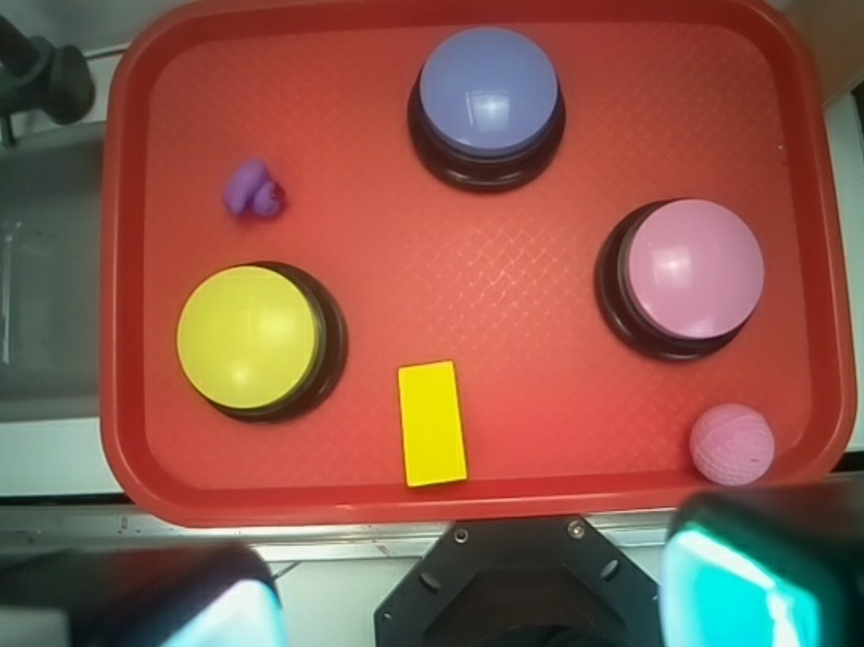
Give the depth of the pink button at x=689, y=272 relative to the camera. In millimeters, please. Depth: 249 mm.
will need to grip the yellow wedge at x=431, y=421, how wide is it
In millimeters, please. Roughly 29 mm.
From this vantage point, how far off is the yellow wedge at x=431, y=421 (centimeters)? Its depth is about 26.2 cm.
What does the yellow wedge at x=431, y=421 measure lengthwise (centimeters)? It's about 6.0 cm long.
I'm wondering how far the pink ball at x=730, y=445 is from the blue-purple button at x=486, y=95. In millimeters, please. Best guess: 207 mm.
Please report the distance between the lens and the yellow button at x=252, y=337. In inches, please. Looks like 9.6 in.
